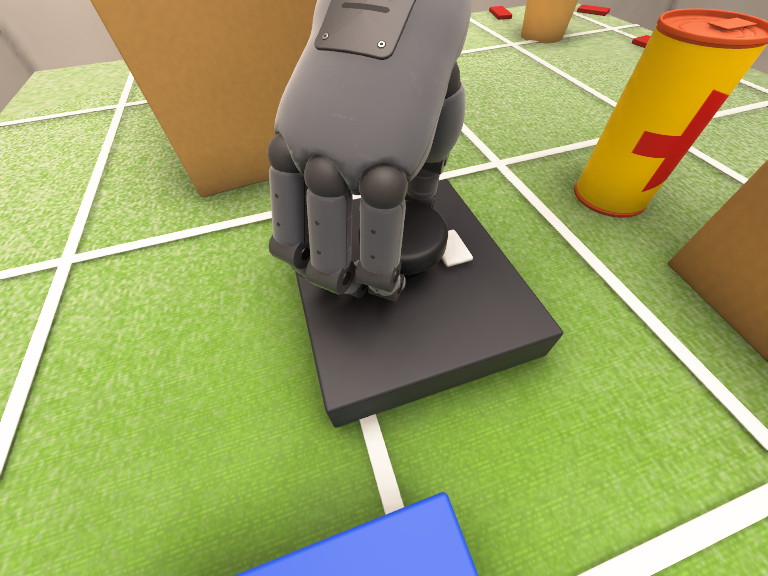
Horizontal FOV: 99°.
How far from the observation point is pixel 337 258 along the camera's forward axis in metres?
0.150

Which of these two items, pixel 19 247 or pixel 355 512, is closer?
pixel 355 512

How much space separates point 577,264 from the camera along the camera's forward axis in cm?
25.9

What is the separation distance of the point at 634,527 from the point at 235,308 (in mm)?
262

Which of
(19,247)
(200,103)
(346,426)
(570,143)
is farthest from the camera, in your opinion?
(570,143)

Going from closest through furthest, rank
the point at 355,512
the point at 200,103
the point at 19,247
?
the point at 355,512 → the point at 200,103 → the point at 19,247

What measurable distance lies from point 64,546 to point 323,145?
223mm

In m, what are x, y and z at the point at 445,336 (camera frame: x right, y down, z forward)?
(0.035, 0.028, 0.189)

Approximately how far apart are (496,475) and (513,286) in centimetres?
10.8

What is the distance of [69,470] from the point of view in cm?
17.9

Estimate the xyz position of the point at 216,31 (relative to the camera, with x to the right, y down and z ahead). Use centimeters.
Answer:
(-12.1, -18.5, 23.9)

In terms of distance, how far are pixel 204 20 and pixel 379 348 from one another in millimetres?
258

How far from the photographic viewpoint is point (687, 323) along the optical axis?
0.736 feet

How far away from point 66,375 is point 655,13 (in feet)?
10.450

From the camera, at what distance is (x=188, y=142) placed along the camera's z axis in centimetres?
28.3

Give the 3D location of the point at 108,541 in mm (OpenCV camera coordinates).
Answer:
(-133, 122, 160)

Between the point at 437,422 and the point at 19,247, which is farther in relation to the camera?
the point at 19,247

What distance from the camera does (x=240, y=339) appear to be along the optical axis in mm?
226

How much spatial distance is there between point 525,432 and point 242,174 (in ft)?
1.048

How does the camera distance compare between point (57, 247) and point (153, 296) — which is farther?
point (57, 247)

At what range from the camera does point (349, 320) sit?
0.648ft

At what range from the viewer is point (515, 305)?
0.201 meters

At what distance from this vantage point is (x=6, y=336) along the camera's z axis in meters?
0.232
